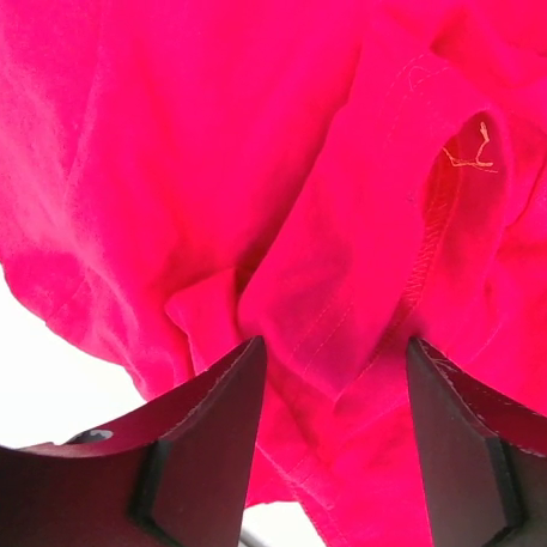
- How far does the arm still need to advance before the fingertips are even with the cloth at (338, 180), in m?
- About 0.034 m.
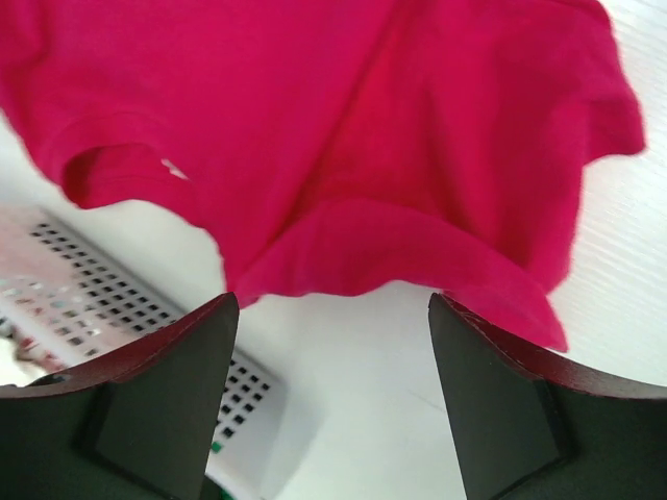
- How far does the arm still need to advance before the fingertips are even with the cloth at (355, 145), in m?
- About 0.109 m.
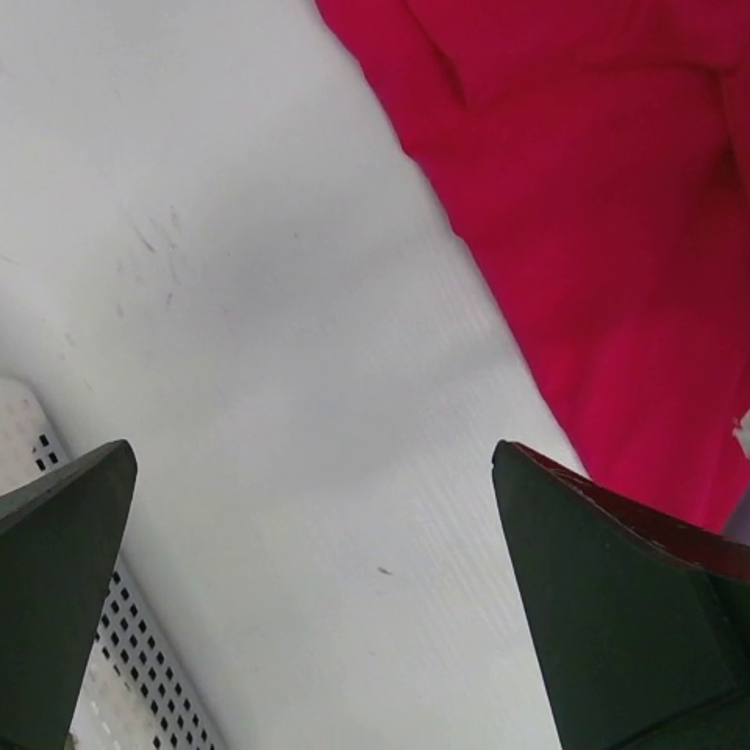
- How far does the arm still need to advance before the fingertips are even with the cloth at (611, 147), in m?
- About 0.145 m.
